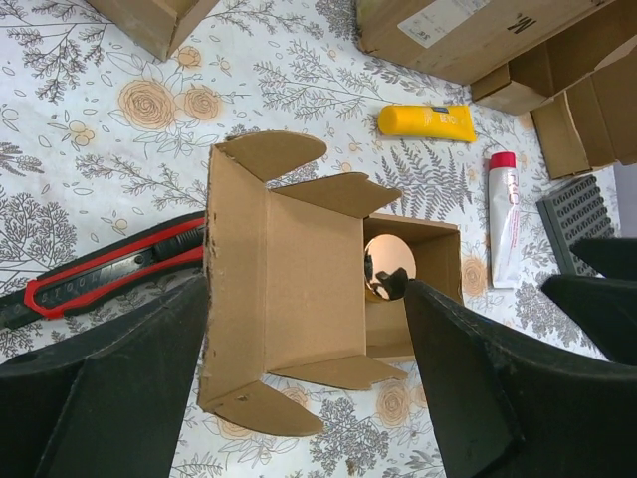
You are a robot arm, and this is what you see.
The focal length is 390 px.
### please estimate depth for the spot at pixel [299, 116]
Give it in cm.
35.4

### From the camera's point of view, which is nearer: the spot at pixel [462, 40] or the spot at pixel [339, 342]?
spot at pixel [339, 342]

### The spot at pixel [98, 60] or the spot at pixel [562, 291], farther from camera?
spot at pixel [98, 60]

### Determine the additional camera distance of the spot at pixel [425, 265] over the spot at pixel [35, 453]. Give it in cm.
31.5

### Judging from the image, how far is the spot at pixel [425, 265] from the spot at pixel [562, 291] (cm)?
15.4

